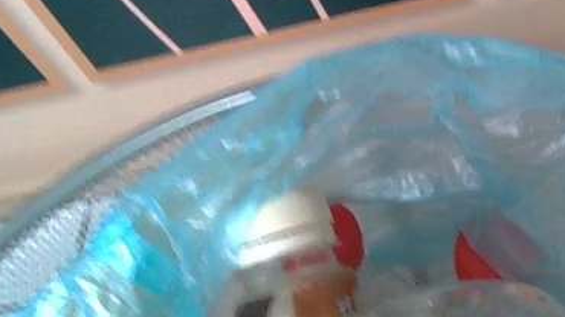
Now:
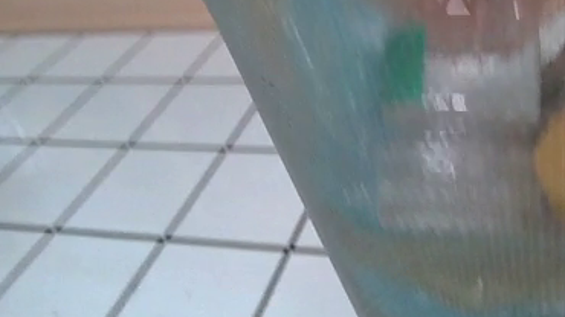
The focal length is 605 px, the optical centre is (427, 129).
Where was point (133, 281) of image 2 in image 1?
out of view
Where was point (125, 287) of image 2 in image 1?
out of view
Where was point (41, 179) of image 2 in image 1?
out of view
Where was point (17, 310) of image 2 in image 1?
out of view
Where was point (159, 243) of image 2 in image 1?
out of view
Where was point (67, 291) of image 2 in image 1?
out of view
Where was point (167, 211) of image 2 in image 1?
out of view
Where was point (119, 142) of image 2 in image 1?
out of view
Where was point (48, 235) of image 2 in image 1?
out of view
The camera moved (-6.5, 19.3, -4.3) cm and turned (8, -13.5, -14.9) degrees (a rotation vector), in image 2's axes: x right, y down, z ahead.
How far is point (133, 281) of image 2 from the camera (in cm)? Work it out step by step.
Match in image 1: out of view, so can't triangulate
Depth by eye ≈ 40.9 cm
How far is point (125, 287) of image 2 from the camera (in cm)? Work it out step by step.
Match in image 1: out of view, so can't triangulate
Depth by eye ≈ 40.5 cm
